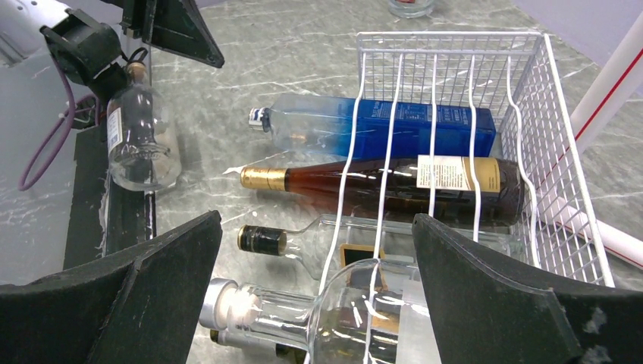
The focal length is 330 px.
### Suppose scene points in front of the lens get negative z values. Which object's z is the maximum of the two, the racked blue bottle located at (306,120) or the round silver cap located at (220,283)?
the round silver cap

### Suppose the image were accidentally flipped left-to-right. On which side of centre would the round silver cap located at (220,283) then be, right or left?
right

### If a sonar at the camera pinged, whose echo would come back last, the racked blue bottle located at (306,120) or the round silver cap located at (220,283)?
the racked blue bottle

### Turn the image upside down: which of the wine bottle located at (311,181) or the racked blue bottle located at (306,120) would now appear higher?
the wine bottle

